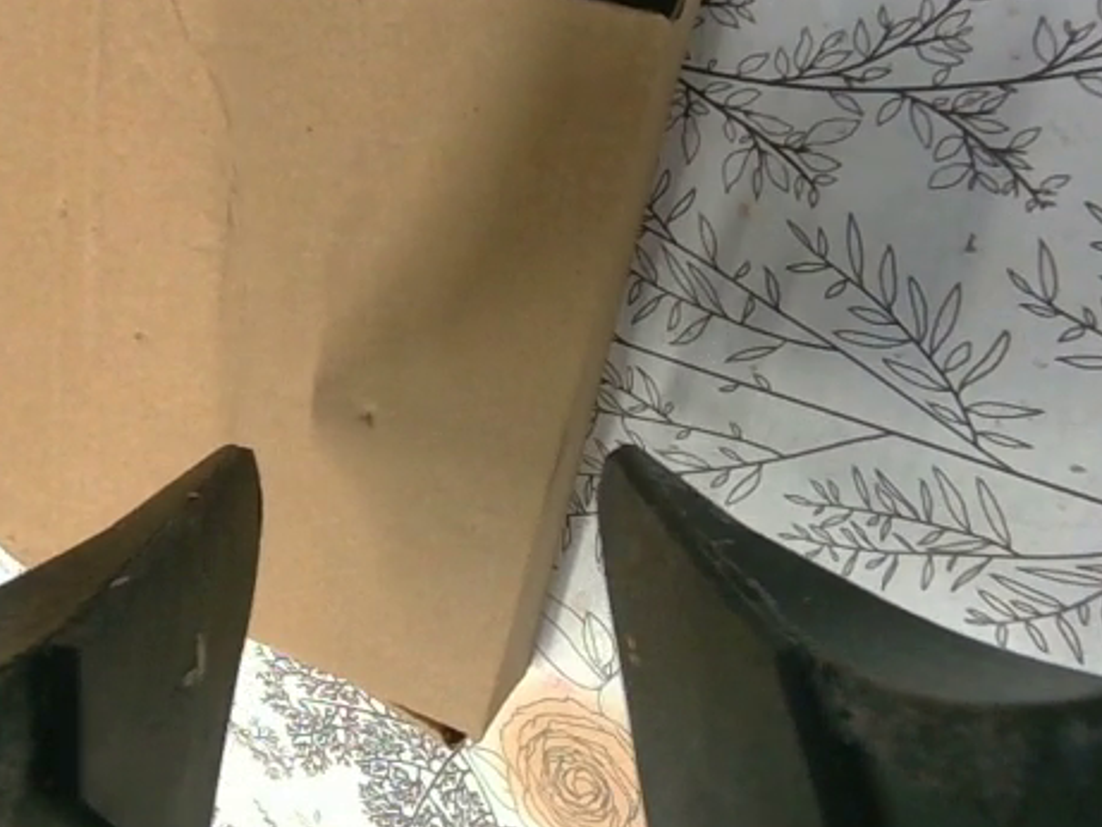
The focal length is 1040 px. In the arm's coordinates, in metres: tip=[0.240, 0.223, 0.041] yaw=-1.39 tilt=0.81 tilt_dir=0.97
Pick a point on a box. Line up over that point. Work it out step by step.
Box: pixel (328, 75)
Spot straight below the gripper: (455, 449)
Gap right in the picture: about -0.017 m
Gap up in the picture: about 0.054 m
Picture right, in the arm's axes = (cos(yaw), sin(yaw)) = (cos(-1.39), sin(-1.39)) = (0.180, -0.984)
Picture up, in the arm's axes = (-sin(yaw), cos(yaw)) = (0.984, 0.180)
Move = gap right * picture right + gap up * picture up = -0.017 * (0.180, -0.984) + 0.054 * (0.984, 0.180) = (0.050, 0.026) m
New position = tip + move = (0.240, 0.223) + (0.050, 0.026) = (0.290, 0.249) m
Length of the move = sqrt(0.050^2 + 0.026^2) = 0.056 m
Lined up to begin with (within 0.02 m)? 0.056 >= 0.02, so no
